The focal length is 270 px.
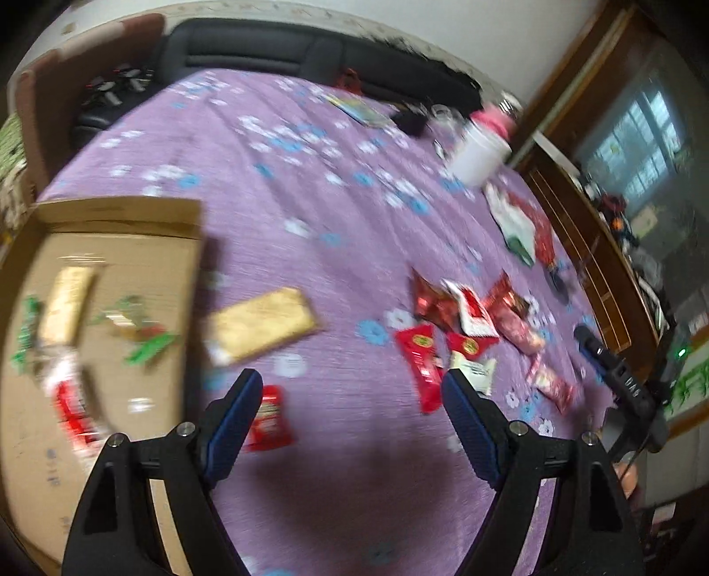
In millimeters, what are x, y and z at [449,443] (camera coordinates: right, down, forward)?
(77, 116, 185)

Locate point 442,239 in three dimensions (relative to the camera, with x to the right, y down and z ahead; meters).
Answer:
(0.103, -0.067, 0.299)

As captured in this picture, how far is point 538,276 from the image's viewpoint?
0.371m

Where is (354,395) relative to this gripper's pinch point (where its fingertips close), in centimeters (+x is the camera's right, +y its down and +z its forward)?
(0.1, 3.3, 5.2)

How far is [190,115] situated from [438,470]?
508mm

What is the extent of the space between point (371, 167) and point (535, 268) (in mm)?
310

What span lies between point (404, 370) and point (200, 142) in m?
0.337

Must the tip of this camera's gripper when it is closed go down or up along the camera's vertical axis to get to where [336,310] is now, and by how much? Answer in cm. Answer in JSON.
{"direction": "up", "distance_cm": 2.5}

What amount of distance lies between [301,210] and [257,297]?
102mm

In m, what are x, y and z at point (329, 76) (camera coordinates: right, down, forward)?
(-0.107, -1.044, 0.973)

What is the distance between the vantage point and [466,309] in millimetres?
239

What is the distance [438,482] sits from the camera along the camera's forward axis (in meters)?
0.164

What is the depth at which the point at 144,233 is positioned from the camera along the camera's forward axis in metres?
0.175

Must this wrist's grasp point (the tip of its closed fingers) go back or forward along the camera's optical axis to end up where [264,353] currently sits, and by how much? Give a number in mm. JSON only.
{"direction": "forward", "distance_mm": 44}

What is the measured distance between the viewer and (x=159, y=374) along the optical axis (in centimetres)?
13.7

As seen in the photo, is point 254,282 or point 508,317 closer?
point 254,282

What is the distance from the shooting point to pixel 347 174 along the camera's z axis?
0.993 feet

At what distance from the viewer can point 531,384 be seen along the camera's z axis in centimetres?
24.1

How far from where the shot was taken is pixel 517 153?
123.2 cm

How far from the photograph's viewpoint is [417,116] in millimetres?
429

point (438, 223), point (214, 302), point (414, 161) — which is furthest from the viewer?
point (414, 161)

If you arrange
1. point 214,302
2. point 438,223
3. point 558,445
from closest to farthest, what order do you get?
point 558,445 → point 214,302 → point 438,223

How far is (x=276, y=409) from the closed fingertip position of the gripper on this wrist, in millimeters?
59

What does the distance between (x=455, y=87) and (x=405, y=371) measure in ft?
5.196

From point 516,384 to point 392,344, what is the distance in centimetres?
15.2

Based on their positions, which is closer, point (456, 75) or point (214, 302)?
point (214, 302)

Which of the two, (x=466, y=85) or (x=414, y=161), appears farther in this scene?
(x=466, y=85)
